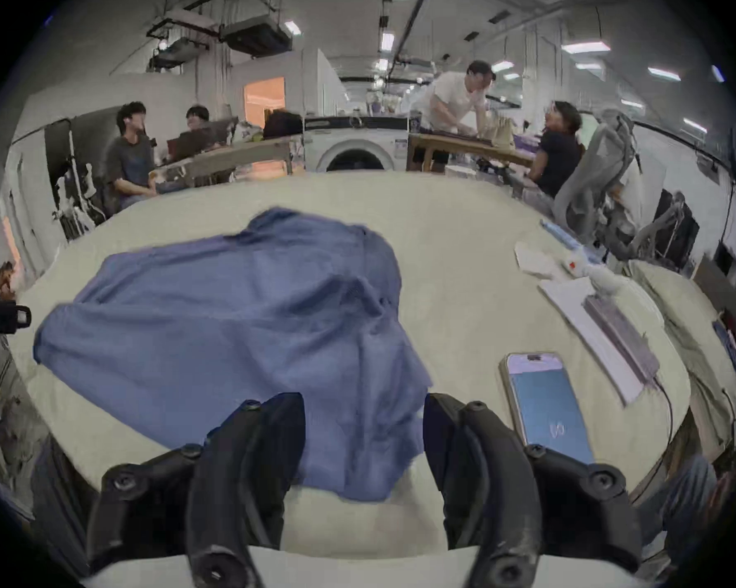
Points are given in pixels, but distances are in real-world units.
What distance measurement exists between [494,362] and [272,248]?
319mm

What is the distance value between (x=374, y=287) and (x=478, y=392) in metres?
0.15

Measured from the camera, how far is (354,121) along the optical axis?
104.4 cm

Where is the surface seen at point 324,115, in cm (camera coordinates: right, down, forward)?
(-23.5, -99.1, 104.3)

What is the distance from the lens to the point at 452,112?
1.39 m

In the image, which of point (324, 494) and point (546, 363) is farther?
point (546, 363)

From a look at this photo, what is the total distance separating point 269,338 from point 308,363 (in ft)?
0.15

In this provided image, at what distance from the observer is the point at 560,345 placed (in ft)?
0.66

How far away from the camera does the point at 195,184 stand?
4.093ft

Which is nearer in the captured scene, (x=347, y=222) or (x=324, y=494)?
(x=324, y=494)

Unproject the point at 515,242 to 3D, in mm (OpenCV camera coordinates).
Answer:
(294, -102, 403)

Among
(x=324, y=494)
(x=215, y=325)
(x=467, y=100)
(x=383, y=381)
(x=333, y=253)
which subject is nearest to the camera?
(x=324, y=494)

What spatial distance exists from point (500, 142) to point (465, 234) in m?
1.21

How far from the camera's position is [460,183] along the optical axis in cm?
87.4

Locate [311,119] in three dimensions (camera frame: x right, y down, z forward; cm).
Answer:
(-30.7, -95.9, 103.4)

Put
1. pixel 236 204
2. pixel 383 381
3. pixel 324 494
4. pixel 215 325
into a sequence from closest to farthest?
pixel 324 494 < pixel 383 381 < pixel 215 325 < pixel 236 204

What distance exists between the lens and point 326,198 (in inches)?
22.85

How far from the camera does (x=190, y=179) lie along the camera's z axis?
119.5 centimetres

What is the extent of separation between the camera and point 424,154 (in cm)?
119.0

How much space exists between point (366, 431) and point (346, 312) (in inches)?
4.56

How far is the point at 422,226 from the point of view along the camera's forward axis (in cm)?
42.7

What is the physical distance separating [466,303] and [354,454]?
0.648 feet

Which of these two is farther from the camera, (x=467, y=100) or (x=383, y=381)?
(x=467, y=100)
